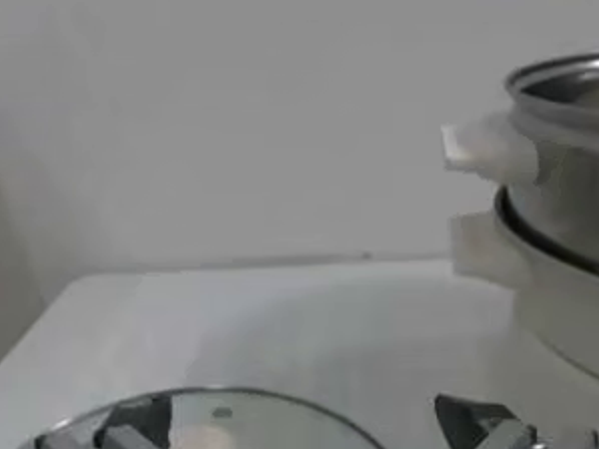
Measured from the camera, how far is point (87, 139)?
2.249 ft

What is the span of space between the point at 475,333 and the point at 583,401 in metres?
0.222

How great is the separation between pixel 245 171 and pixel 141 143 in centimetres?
11.3

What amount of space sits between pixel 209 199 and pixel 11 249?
0.240 meters

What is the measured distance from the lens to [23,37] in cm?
65.6

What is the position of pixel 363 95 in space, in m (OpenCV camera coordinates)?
(0.062, -0.126, 0.654)

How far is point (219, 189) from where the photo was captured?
694 millimetres

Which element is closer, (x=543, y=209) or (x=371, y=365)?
(x=543, y=209)

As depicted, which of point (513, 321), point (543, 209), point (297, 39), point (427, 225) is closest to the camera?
point (543, 209)

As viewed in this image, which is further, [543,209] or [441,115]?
[441,115]

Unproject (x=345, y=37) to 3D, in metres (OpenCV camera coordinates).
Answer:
(0.043, -0.178, 0.637)

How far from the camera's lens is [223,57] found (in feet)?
2.136

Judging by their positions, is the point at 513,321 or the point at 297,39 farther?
the point at 297,39

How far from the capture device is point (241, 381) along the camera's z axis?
0.503m

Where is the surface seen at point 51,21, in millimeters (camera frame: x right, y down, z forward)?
(-247, -201, 650)

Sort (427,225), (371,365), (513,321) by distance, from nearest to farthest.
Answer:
(513,321), (371,365), (427,225)

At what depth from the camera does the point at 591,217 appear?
298 millimetres

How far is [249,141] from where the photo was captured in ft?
2.218

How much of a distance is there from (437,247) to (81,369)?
37.8 cm

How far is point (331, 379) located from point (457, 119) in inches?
11.80

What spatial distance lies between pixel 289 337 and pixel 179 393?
0.118 meters

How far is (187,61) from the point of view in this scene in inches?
25.73

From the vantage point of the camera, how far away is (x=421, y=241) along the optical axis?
0.699 m
